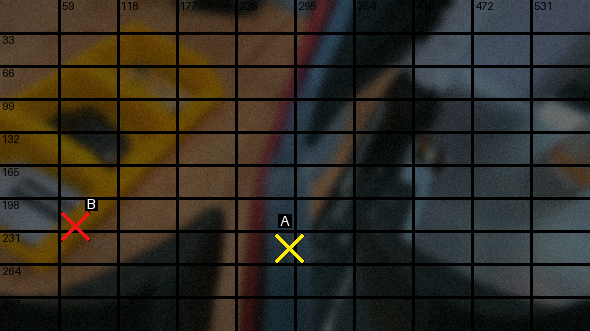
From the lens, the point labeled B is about 452mm away.
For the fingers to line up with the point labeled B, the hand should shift 262mm to the left.
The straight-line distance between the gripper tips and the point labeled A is 19mm.
